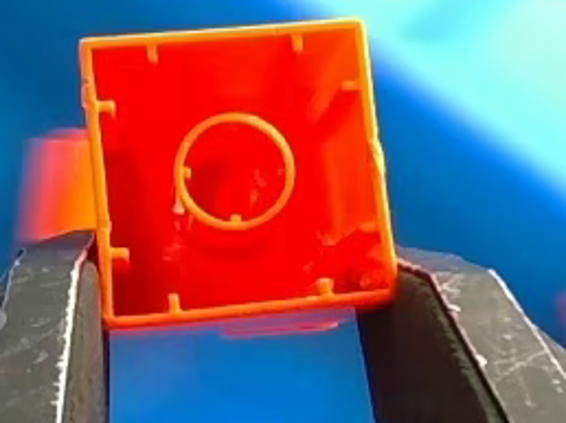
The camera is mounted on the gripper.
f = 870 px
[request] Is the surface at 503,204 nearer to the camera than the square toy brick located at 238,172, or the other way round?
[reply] Going with the square toy brick located at 238,172.
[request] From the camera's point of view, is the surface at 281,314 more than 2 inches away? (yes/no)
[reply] Yes
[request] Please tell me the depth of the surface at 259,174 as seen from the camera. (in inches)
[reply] It's roughly 4.0 inches from the lens.
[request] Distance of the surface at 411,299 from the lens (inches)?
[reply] Roughly 3.4 inches.
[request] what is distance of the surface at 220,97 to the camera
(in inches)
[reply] It's 3.9 inches away.
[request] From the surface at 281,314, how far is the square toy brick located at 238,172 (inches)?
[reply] About 0.8 inches.
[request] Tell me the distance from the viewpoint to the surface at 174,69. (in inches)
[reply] Approximately 3.8 inches.
